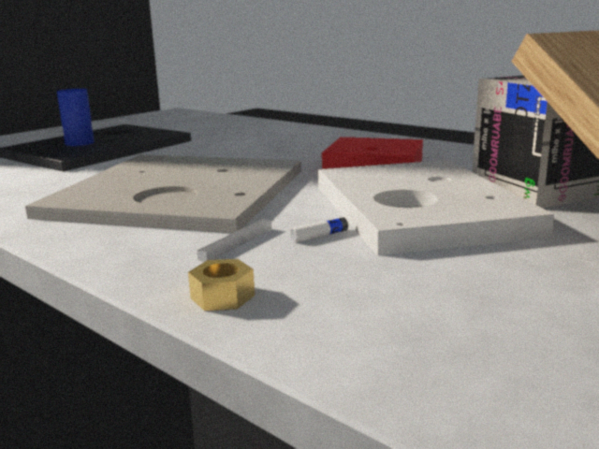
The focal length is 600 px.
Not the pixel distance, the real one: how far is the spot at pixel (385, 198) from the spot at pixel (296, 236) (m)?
Approx. 0.10 m.
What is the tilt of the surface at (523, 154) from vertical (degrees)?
Approx. 0 deg.
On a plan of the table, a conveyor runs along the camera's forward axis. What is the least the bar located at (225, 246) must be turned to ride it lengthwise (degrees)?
Approx. 34 deg.
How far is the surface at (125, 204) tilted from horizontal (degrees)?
Approx. 0 deg.
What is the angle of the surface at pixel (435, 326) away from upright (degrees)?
Approx. 90 deg.
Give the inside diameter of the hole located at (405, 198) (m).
Approx. 0.05 m.
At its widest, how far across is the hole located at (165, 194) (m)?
Approx. 0.05 m.
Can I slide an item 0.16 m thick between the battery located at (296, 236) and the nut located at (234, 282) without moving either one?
No.
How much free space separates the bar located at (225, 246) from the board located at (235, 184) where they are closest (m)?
Approx. 0.01 m.
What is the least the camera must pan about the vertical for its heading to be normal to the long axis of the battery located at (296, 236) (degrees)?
Approx. 30 deg.
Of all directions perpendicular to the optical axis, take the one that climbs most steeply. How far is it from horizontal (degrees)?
Approx. 71 deg.
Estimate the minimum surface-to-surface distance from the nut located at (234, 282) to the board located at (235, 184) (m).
Approx. 0.09 m.
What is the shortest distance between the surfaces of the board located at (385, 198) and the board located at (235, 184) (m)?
Approx. 0.03 m.
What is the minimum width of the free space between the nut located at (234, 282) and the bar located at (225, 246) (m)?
Approx. 0.04 m.
